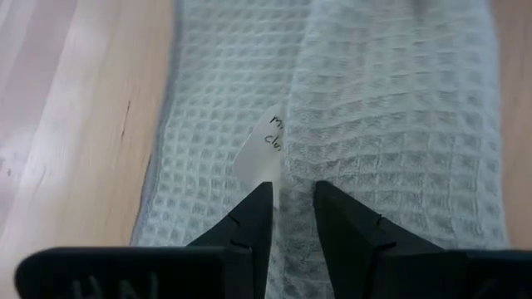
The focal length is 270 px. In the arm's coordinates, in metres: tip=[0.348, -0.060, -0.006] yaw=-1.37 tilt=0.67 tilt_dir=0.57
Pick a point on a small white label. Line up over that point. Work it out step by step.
Small white label: at (258, 160)
Where the gripper would land: (295, 200)
Error right in the image ≈ -0.018 m
Error up in the image ≈ 0.020 m
Image right, in the arm's axes = (cos(yaw), sin(yaw)) = (cos(-1.37), sin(-1.37)) = (0.199, -0.980)
Image up, in the arm's axes = (-sin(yaw), cos(yaw)) = (0.980, 0.199)
Move = error right × image right + error up × image up = -0.018 × (0.199, -0.980) + 0.020 × (0.980, 0.199) = (0.016, 0.022) m
Goal = tip + move = (0.348, -0.060) + (0.016, 0.022) = (0.364, -0.038) m
Distance to move = √(0.016² + 0.022²) = 0.027 m
Already lined up (within 0.02 m)? 0.027 ≥ 0.02, so no
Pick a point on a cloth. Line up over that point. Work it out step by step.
Cloth: at (376, 66)
Where the gripper would land: (295, 200)
Error right in the image ≈ 0.038 m
Error up in the image ≈ 0.057 m
Image right, in the arm's axes = (cos(yaw), sin(yaw)) = (cos(-1.37), sin(-1.37)) = (0.199, -0.980)
Image up, in the arm's axes = (-sin(yaw), cos(yaw)) = (0.980, 0.199)
Move = error right × image right + error up × image up = 0.038 × (0.199, -0.980) + 0.057 × (0.980, 0.199) = (0.063, -0.026) m
Goal = tip + move = (0.348, -0.060) + (0.063, -0.026) = (0.411, -0.086) m
Distance to move = √(0.063² + (-0.026)²) = 0.068 m
Already lined up (within 0.02 m)? 0.068 ≥ 0.02, so no
